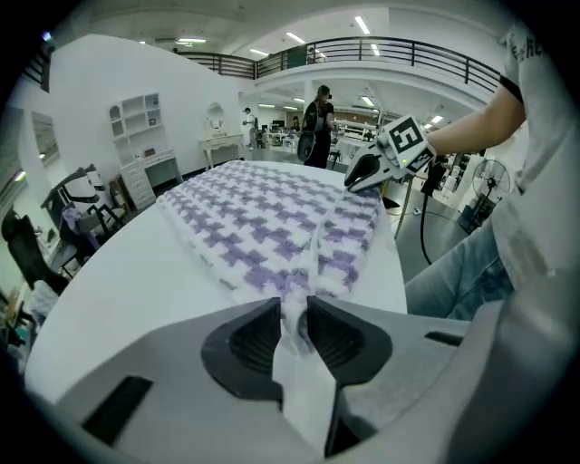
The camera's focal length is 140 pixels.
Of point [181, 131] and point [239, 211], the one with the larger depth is point [181, 131].
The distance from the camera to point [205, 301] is 0.12 m.
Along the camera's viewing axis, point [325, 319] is 0.08 m out.
